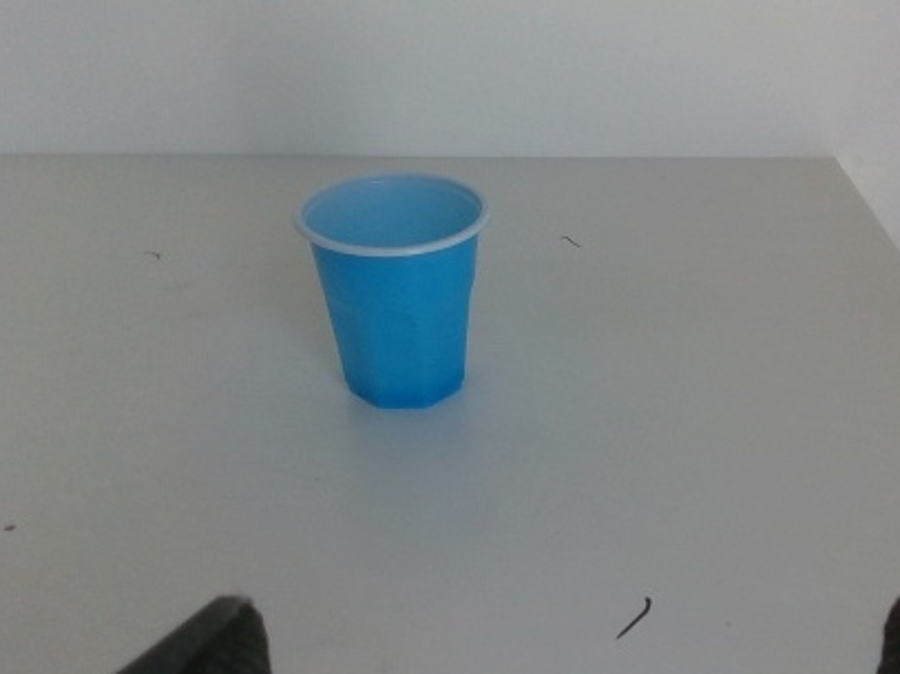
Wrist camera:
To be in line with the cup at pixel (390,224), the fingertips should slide 2.5 inches left.
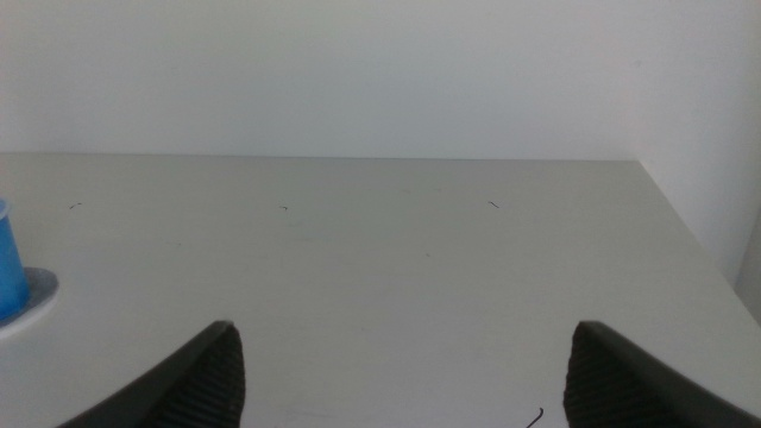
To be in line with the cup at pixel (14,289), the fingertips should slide 10.9 inches left.
